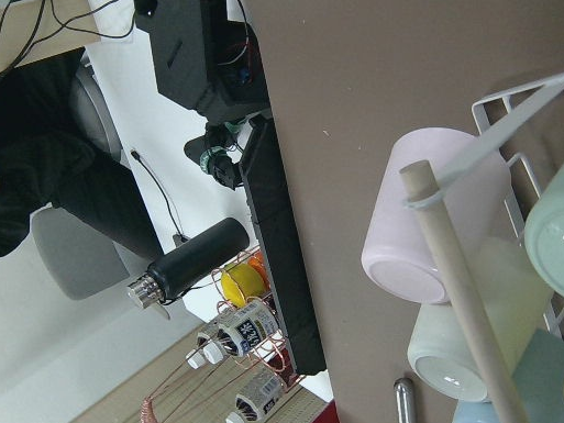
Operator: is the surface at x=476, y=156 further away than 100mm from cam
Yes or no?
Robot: Yes
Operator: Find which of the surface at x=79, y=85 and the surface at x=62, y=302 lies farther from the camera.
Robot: the surface at x=62, y=302
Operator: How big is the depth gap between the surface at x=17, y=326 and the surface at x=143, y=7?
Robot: Roughly 1754mm.
